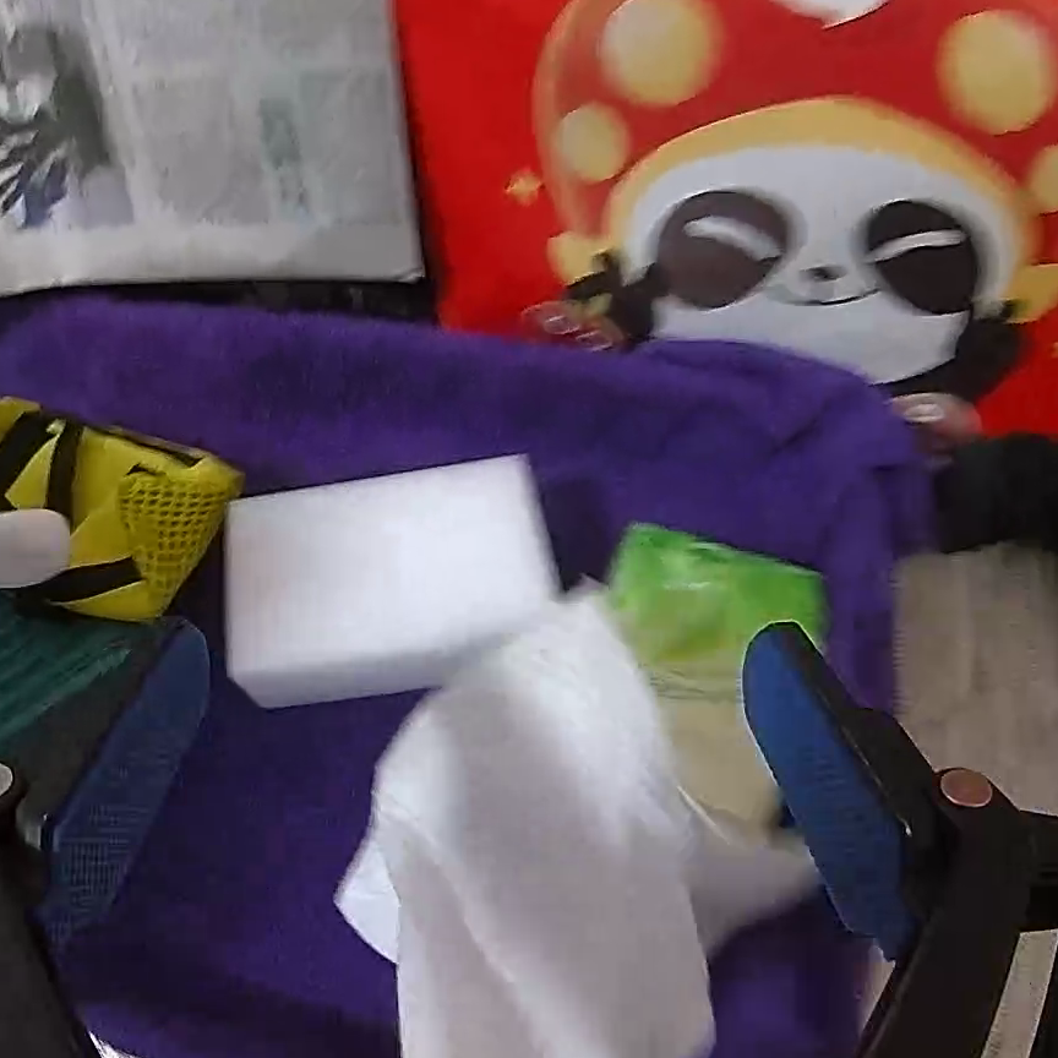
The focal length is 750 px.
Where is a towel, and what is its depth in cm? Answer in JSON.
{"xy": [279, 878], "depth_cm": 16.0}
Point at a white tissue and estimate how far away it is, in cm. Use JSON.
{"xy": [549, 878], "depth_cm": 11.2}
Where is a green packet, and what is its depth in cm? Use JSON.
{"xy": [708, 596], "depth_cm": 17.2}
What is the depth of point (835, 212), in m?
0.166
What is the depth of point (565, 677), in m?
0.131
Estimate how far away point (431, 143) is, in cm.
19.1
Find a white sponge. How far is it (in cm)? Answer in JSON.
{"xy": [390, 584], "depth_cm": 17.5}
